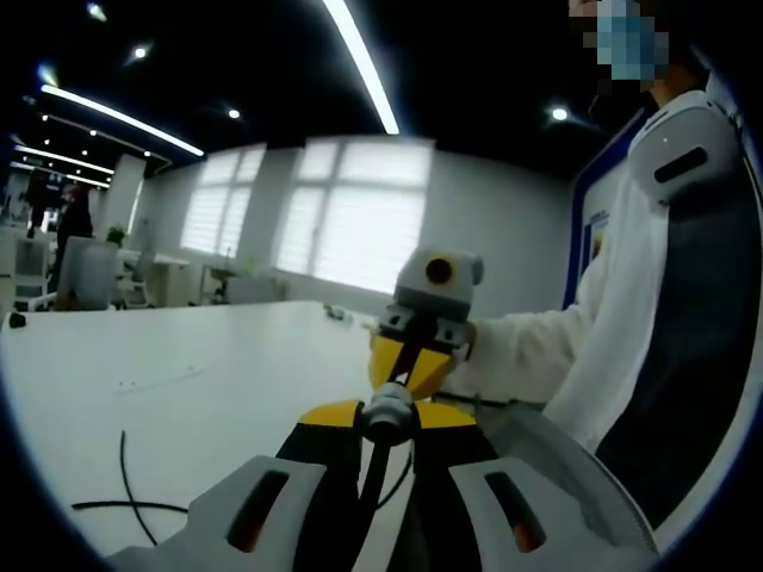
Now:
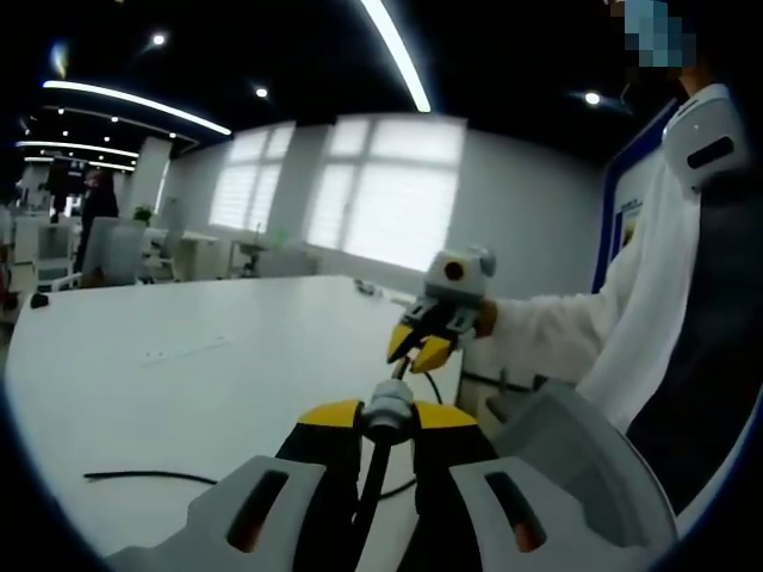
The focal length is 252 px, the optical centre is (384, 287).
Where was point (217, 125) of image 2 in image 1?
[190, 145]
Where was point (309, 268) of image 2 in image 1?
[278, 294]
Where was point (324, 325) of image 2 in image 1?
[295, 353]
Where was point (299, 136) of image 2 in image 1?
[270, 159]
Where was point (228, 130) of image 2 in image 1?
[200, 151]
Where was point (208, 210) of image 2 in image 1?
[179, 232]
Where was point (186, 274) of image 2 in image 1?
[158, 299]
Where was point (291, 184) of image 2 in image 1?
[261, 207]
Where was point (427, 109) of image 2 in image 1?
[395, 130]
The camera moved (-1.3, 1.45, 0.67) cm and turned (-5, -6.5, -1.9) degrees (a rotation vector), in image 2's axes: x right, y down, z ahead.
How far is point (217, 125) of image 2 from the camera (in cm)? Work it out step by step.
Same point in image 1: (190, 145)
Lens distortion: too large to triangulate
Depth ≈ 257.9 cm
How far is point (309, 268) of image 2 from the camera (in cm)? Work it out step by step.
Same point in image 1: (278, 294)
Lens distortion: small
With the camera's turn undone = (278, 294) rotated by (5, 6.5, 1.9) degrees = (310, 269)
Parallax in x = 310 − 309 = 1 px, too small to triangulate
Depth ≈ 284.3 cm
